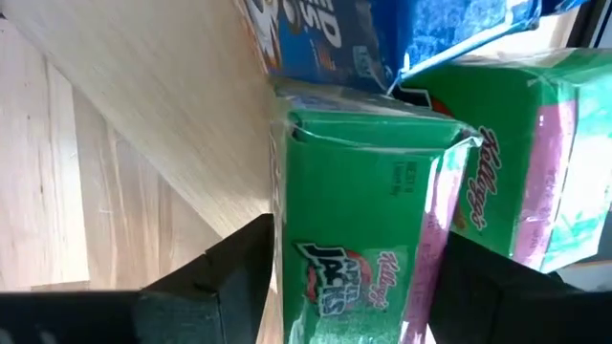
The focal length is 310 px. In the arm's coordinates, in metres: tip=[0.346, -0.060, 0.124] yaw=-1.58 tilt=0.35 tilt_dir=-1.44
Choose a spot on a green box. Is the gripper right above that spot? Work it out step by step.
Green box: at (354, 249)
Where the gripper would land: (342, 225)
Error right in the image ≈ -0.013 m (as if seen from straight overhead; perspective puts the point's pixel right of the landing spot)
Error up in the image ≈ 0.014 m (as if seen from straight overhead; perspective puts the point's pixel below the landing spot)
Image right, in the arm's axes = (cos(yaw), sin(yaw)) = (cos(-1.58), sin(-1.58)) = (-0.009, -1.000)
Image up, in the arm's axes = (-sin(yaw), cos(yaw)) = (1.000, -0.009)
Move = error right × image right + error up × image up = -0.013 × (-0.009, -1.000) + 0.014 × (1.000, -0.009) = (0.014, 0.013) m
New position = tip + move = (0.346, -0.060) + (0.014, 0.013) = (0.360, -0.047) m
Distance to move = √(0.014² + 0.013²) = 0.019 m
Lined up (within 0.02 m)? 0.019 < 0.02, so yes
